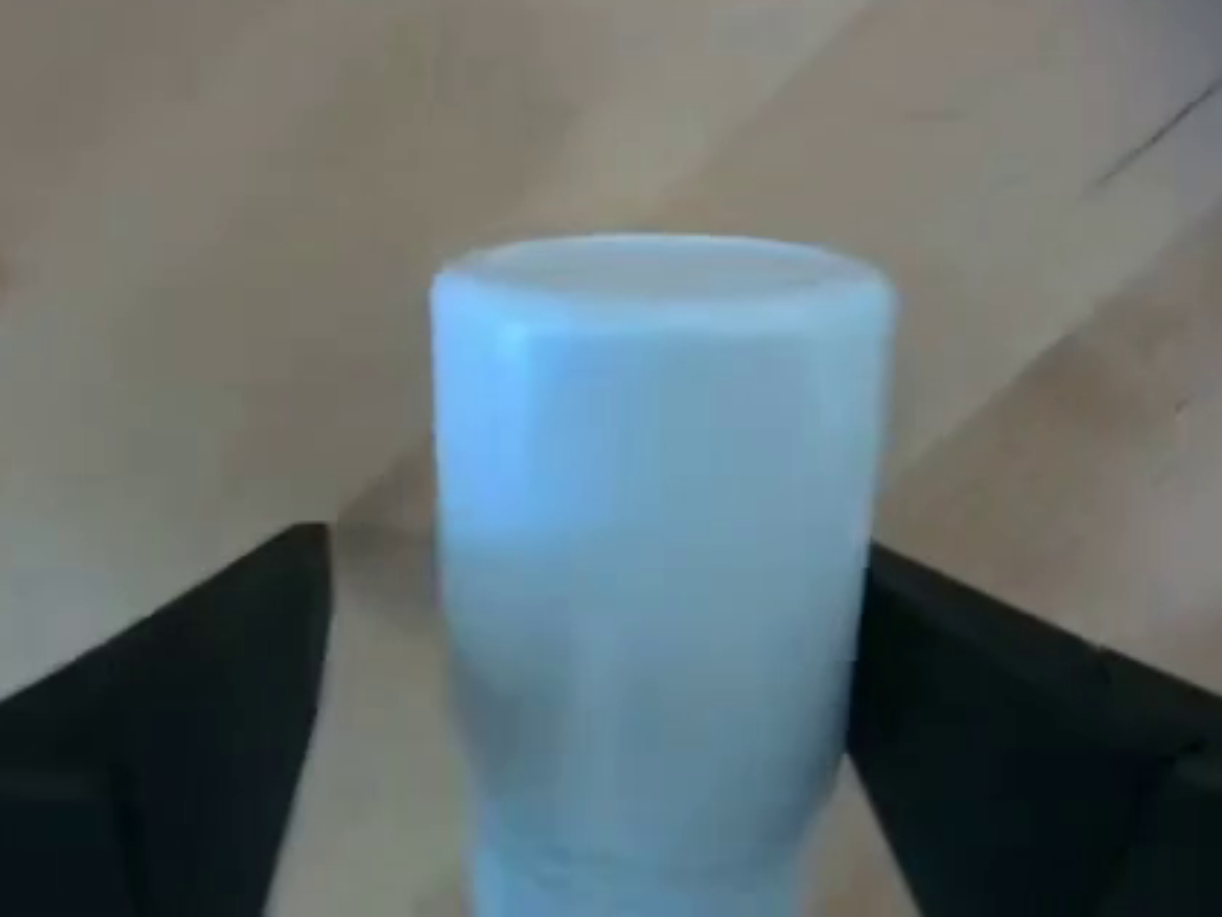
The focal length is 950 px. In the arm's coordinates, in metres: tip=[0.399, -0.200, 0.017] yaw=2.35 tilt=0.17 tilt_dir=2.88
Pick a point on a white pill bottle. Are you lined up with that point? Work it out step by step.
White pill bottle: at (656, 540)
Going straight down, the gripper lands at: (572, 567)
Error right in the picture: about -0.002 m
Error up in the picture: about 0.018 m
Picture right, in the arm's axes = (cos(yaw), sin(yaw)) = (cos(2.35), sin(2.35)) = (-0.703, 0.711)
Picture up, in the arm's axes = (-sin(yaw), cos(yaw)) = (-0.711, -0.703)
Move = error right * picture right + error up * picture up = -0.002 * (-0.703, 0.711) + 0.018 * (-0.711, -0.703) = (-0.011, -0.014) m
Target = tip + move = (0.399, -0.200) + (-0.011, -0.014) = (0.388, -0.214) m
Distance to move = sqrt((-0.011)^2 + (-0.014)^2) = 0.018 m
Lined up (within 0.02 m)? 0.018 < 0.02, so yes
